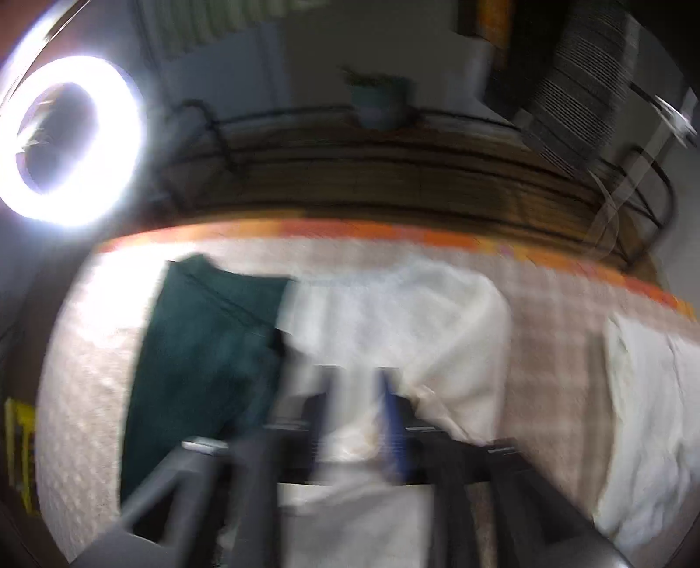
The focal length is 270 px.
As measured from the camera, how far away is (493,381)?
16.7 cm

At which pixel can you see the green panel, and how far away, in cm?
(206, 341), 20.4 cm

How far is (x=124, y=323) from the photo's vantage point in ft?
0.750

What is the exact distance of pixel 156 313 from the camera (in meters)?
0.223

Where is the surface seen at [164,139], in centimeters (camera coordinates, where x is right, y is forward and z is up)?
(-56.8, 55.5, 48.3)

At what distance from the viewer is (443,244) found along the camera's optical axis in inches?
9.52

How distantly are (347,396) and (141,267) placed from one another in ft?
1.018

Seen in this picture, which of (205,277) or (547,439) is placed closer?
(547,439)

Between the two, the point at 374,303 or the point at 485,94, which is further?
the point at 485,94

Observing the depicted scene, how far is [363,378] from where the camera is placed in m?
0.182

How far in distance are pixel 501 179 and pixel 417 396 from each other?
92.1 centimetres

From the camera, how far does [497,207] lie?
2.331 ft

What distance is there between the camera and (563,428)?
14.4 cm

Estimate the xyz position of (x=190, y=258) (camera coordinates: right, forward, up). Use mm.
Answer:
(-182, 260, 46)

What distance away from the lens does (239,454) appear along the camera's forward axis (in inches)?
2.57

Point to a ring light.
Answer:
(66,140)

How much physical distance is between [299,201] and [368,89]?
1.303ft

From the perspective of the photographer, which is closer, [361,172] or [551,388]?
[551,388]

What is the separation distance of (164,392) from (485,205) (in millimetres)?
859
